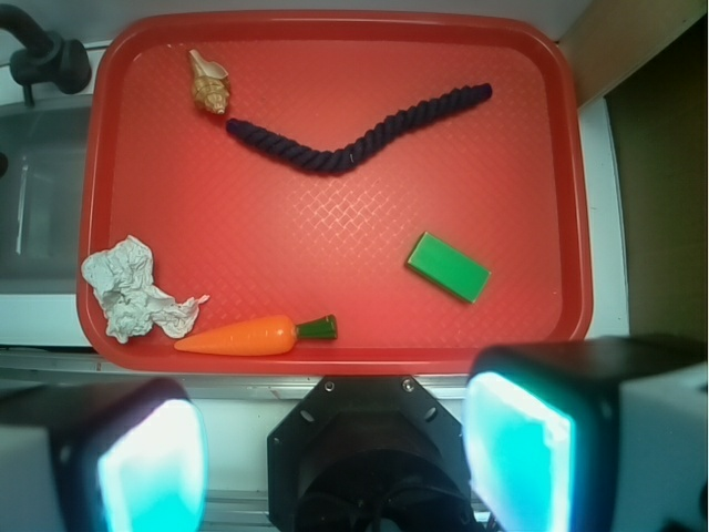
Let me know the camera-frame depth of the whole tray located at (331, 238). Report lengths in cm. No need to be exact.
29 cm
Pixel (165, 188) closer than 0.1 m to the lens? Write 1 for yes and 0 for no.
0
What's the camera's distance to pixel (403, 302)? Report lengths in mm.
291 mm
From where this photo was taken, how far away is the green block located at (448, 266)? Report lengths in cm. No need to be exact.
28 cm
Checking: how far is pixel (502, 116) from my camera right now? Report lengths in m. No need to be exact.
0.30 m
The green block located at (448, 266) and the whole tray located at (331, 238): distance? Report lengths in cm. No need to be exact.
9 cm
